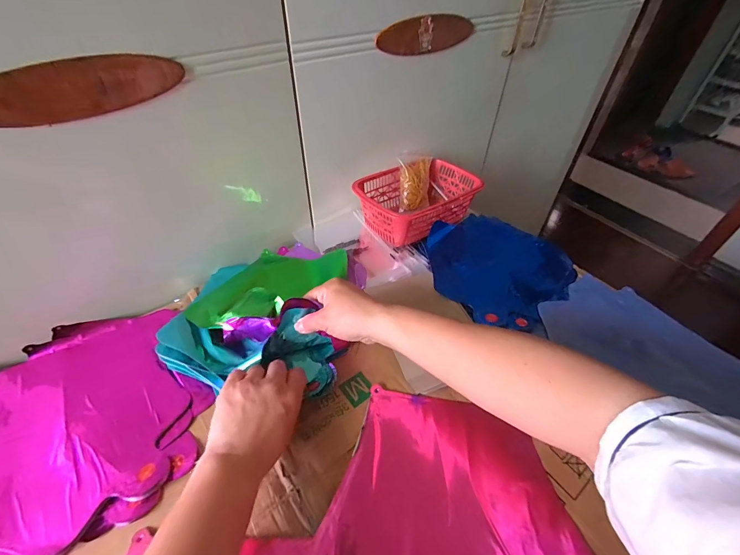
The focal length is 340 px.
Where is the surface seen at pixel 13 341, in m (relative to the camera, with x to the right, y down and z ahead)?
(-0.440, 0.079, 0.422)

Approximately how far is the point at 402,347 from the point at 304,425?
0.140 m

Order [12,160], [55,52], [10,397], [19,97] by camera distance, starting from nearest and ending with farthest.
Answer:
1. [19,97]
2. [10,397]
3. [12,160]
4. [55,52]

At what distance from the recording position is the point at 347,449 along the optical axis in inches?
13.97

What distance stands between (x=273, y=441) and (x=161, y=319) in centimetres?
27.8

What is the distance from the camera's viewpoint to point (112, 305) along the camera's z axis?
53.6 centimetres

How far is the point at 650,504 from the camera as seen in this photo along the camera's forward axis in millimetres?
201

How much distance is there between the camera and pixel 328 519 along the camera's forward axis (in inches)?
12.26

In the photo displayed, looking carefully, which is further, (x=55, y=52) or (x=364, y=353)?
(x=55, y=52)

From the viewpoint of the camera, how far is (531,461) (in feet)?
1.166

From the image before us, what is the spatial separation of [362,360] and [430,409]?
0.100m

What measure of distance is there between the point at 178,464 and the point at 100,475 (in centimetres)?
6.8

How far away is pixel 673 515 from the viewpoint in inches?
7.57

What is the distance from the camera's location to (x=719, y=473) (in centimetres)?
19.1

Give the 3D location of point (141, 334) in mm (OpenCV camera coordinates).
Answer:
(-302, 75, 452)

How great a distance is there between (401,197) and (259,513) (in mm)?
519

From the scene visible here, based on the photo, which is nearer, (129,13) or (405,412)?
(405,412)

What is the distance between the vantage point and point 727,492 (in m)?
0.184

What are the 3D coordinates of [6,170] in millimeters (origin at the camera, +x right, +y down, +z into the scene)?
(-493, -145, 460)

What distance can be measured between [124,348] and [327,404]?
274 mm

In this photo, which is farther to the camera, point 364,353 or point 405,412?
point 364,353

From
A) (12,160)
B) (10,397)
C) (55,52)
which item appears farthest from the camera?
(55,52)

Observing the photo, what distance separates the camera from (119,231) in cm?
56.2
